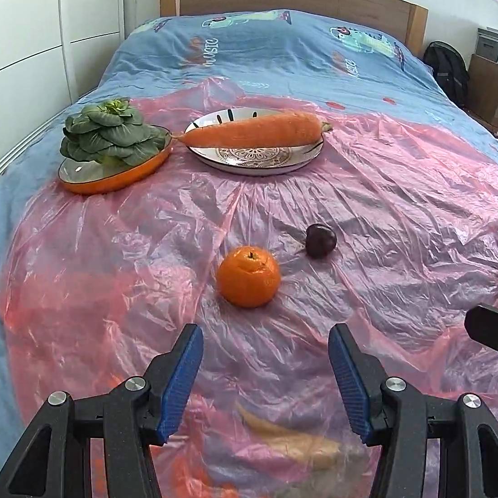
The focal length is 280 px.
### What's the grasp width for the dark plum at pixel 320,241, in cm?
2.8

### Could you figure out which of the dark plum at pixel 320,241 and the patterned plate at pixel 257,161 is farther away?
patterned plate

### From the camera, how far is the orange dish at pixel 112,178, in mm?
275

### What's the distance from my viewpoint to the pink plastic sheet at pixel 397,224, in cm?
25.4

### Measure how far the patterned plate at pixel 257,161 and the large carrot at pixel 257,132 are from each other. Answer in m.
0.043

